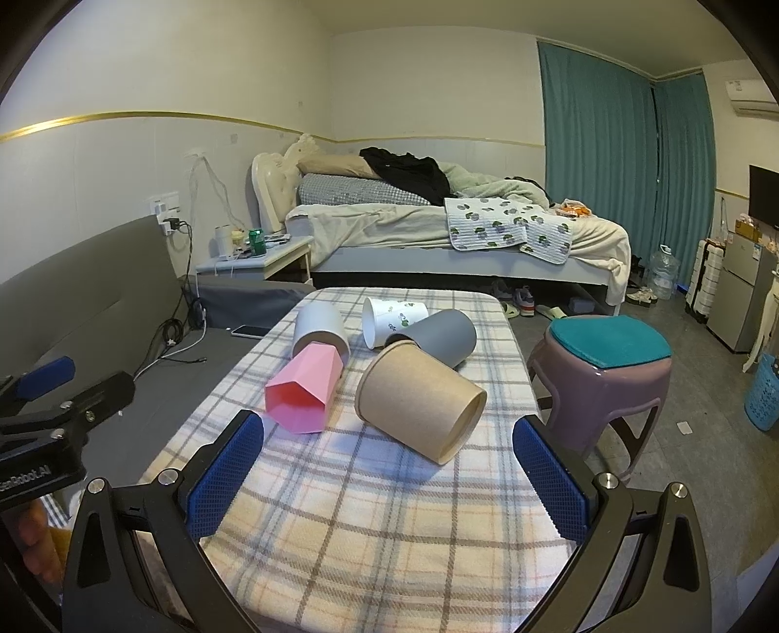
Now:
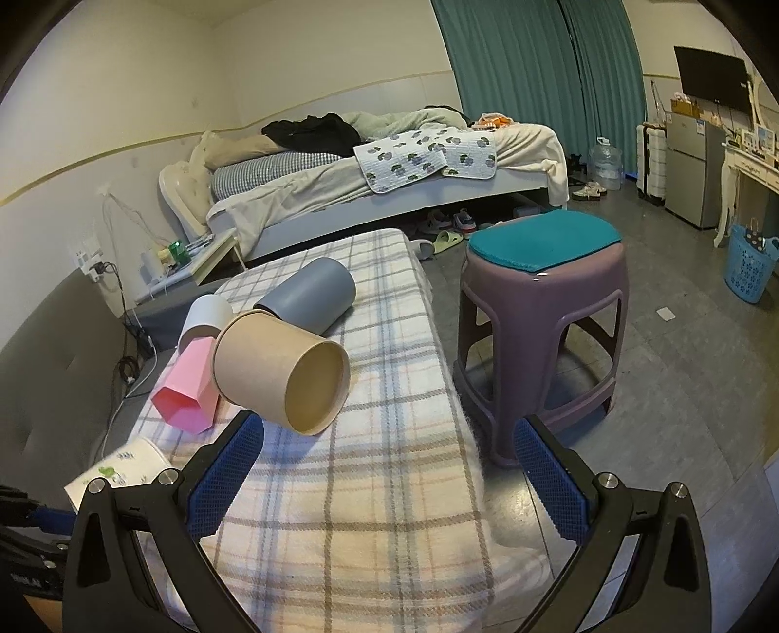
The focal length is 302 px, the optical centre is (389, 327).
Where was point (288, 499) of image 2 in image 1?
[413, 514]
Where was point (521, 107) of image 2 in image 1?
[597, 197]
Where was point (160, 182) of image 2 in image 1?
[253, 167]
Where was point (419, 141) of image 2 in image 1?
[506, 212]
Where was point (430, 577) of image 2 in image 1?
[533, 585]
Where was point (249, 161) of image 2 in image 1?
[340, 177]
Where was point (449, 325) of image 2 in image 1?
hidden
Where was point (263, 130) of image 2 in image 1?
[362, 152]
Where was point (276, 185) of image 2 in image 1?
[363, 210]
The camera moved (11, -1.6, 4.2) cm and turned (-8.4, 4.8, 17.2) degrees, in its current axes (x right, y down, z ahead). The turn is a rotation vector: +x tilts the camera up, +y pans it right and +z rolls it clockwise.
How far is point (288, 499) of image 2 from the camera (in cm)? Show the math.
Match in image 1: (413, 514)
Lens distortion: too large to triangulate
Depth ≈ 18.0 cm
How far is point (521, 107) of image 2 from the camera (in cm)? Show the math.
Match in image 1: (597, 197)
Lens distortion: too large to triangulate
Depth ≈ 223.4 cm
